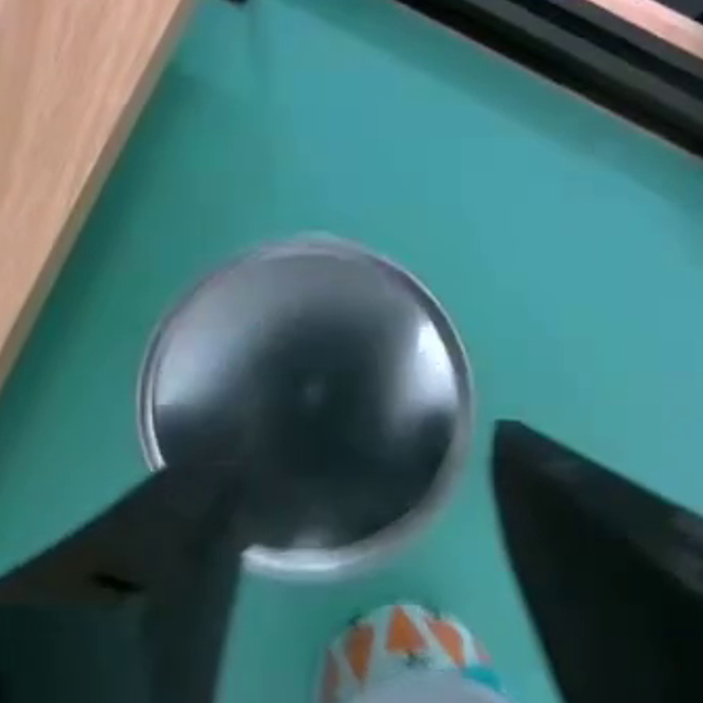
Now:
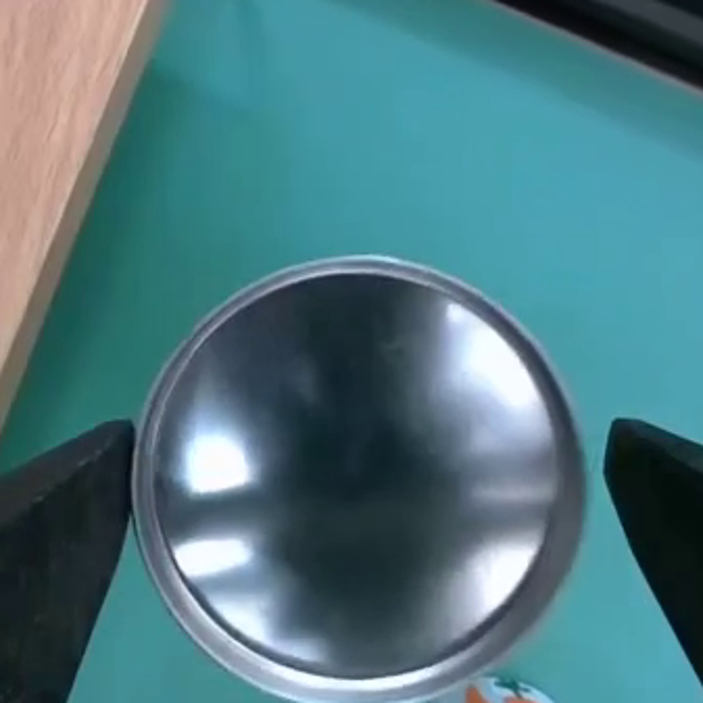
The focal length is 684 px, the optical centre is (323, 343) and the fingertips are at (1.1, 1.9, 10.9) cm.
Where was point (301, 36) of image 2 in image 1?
[299, 50]
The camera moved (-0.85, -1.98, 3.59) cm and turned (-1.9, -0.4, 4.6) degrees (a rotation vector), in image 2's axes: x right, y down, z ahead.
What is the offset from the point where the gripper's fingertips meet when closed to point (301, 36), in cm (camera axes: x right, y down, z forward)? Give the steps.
In image 1: (299, 50)
Lens distortion: small
Corrected for the turn = (299, 50) rotated by (1.9, 0.4, -4.6) degrees = (279, 26)
Disparity in x = 279 − 301 = -22 px
Pixels from centre = 279 − 323 = -44 px
Depth = (focal length × move right − pixels from centre × move ahead) ÷ disparity = (684 × (-0.85) − (-44) × 3.59) ÷ (-22) = (-581.4 − (-157.96)) ÷ (-22) = -423.44 ÷ (-22) = 19.2 cm
Right of the camera = (x − centre x) × depth ÷ focal length = (301 − 323) × 19.2 ÷ 684 = -0.6 cm
Down from the camera = (y − centre y) × depth ÷ focal length = (36 − 343) × 19.2 ÷ 684 = -8.6 cm
Offset = (right, down, depth) − fingertips = (-0.6, -8.6, 19.2) − (1.1, 1.9, 10.9) = (-1.7, -10.5, 8.3) cm
Between the fingers? no
